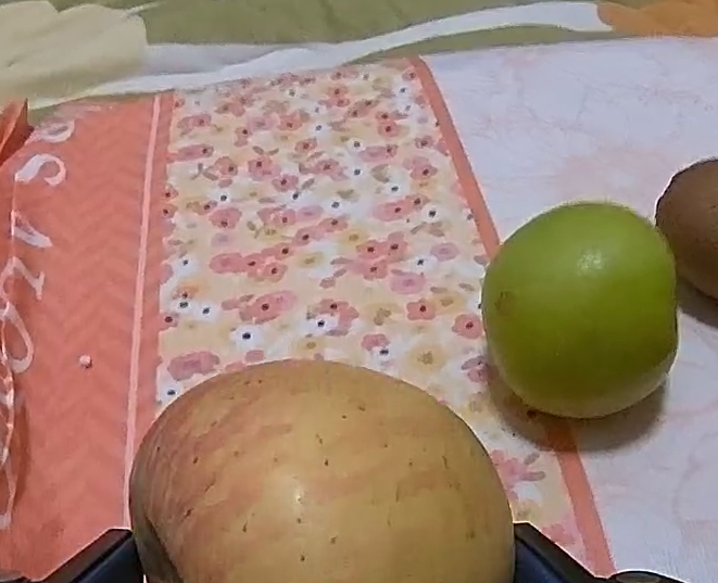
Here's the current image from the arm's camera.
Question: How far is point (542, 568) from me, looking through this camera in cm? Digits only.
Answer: 11.9

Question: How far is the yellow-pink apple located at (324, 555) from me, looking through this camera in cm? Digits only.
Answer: 10.7

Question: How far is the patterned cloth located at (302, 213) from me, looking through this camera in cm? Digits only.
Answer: 27.4

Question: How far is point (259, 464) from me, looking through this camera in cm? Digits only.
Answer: 11.4

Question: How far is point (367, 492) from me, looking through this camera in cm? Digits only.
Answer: 11.2

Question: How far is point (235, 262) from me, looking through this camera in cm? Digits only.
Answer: 26.1

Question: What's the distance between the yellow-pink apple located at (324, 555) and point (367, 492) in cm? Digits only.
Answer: 1.1

